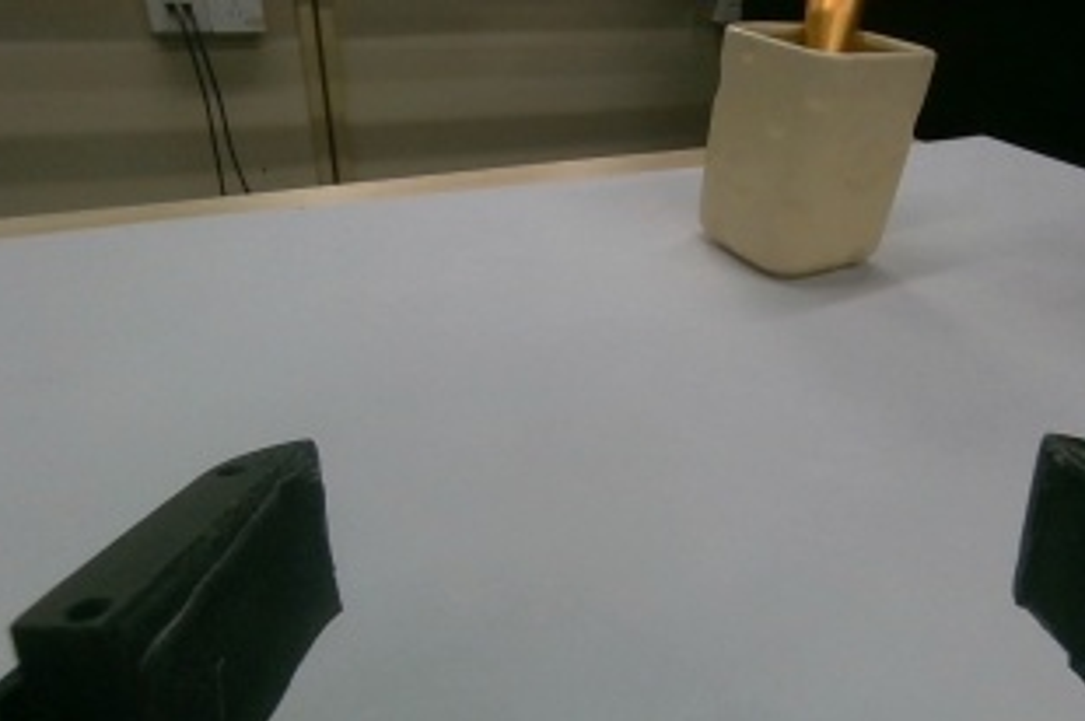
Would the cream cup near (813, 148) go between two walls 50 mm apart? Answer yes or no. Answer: No.
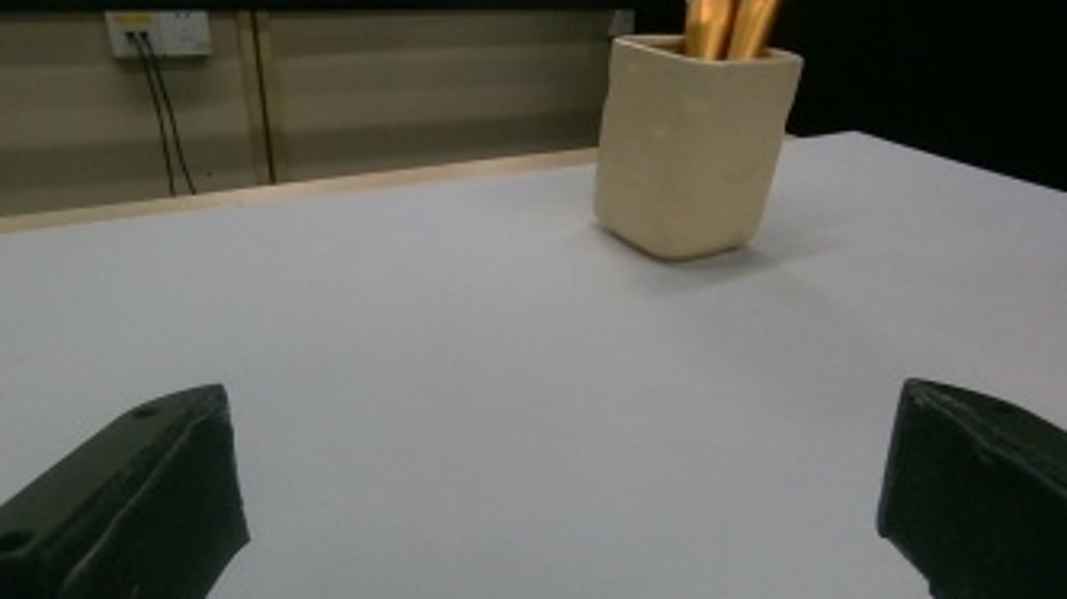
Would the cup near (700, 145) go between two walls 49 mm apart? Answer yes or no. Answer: No.
